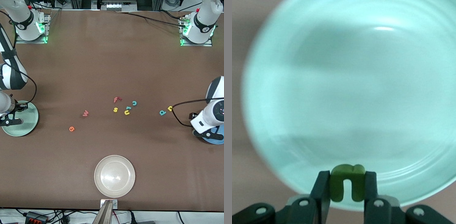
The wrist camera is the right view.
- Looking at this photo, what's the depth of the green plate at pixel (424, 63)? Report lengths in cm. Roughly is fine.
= 19
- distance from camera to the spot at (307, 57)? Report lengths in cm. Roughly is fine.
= 18
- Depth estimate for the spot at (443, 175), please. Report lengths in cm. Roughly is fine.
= 21
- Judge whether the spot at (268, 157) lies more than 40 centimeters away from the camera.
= Nope.
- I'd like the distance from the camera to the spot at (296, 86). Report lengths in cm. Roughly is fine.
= 19
